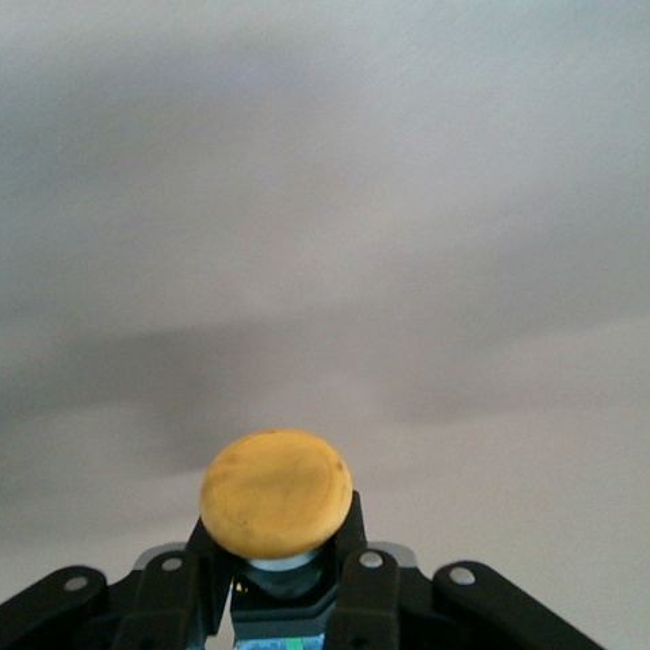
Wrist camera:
The depth of the yellow-capped button is 13.1 centimeters.
In reality, the yellow-capped button is 3.8 centimeters wide.
